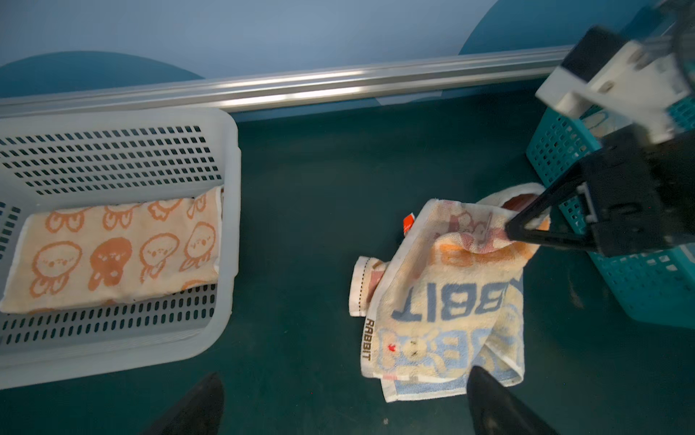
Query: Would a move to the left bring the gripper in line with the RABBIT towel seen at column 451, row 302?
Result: No.
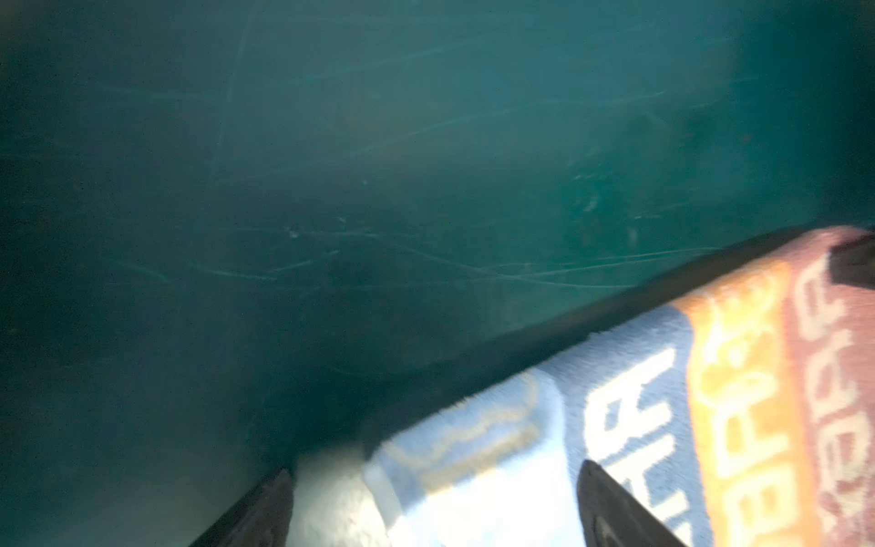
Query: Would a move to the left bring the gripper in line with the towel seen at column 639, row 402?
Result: No.
